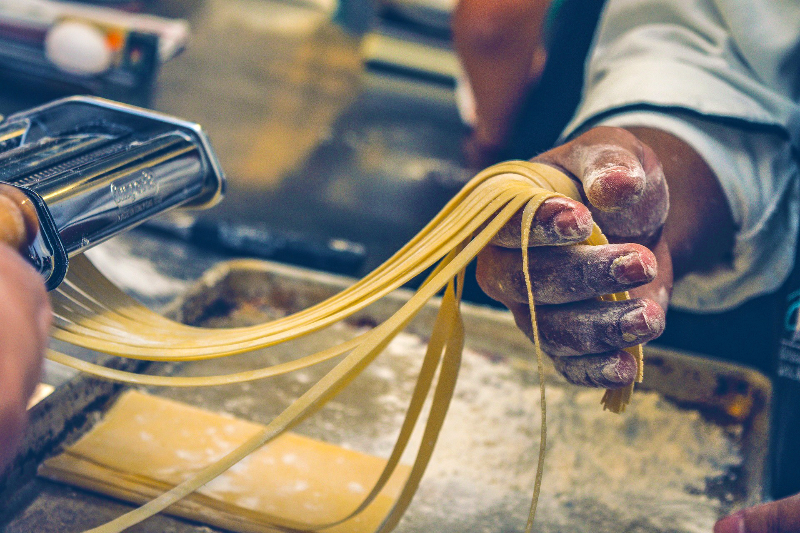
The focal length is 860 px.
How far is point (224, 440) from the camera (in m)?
0.375
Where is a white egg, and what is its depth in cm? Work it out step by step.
Pixel: (78, 48)
Edge pixels: (46, 37), (112, 60)
Apparent size = sqrt((112 - 46)^2 + (60 - 37)^2) = 70 px
Real size ≈ 5.5 cm
Depth = focal length * real size / apparent size = 860 * 5.5 / 70 = 67.6 cm
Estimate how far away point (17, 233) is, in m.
0.276
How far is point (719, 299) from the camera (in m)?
0.472
